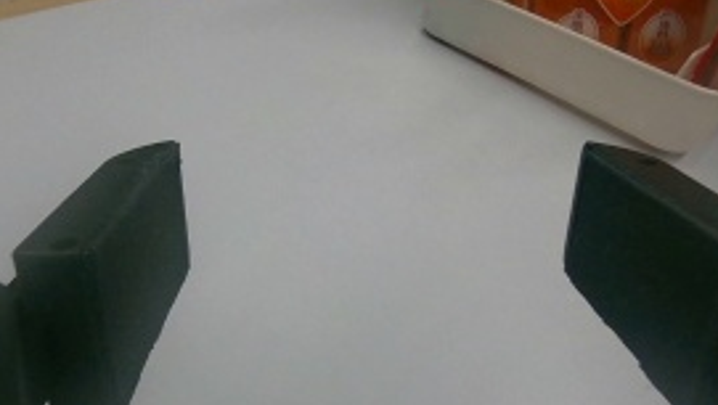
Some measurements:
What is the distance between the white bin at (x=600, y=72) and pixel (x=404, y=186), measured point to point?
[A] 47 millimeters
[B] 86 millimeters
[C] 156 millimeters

[C] 156 millimeters

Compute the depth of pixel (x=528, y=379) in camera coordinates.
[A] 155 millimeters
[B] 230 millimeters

[B] 230 millimeters

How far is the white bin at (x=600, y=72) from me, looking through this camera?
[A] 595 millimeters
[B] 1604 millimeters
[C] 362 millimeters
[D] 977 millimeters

[C] 362 millimeters

